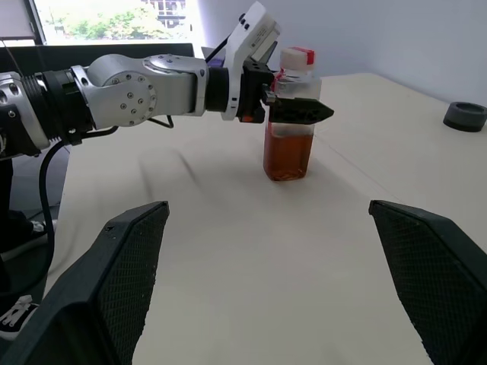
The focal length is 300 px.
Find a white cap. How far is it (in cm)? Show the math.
Location: (297, 58)
Opposite edges: (281, 57), (314, 60)
Apparent size = √((314 − 281)² + (60 − 57)²) = 33 px
Physical size ≈ 3.6 cm
Depth = focal length × physical size / apparent size = 300 × 3.6 / 33 = 32.7 cm
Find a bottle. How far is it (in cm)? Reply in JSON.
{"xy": [288, 142], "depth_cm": 37.2}
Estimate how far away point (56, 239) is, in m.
0.304
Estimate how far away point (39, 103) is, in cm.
25.7
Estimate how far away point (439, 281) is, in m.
0.069
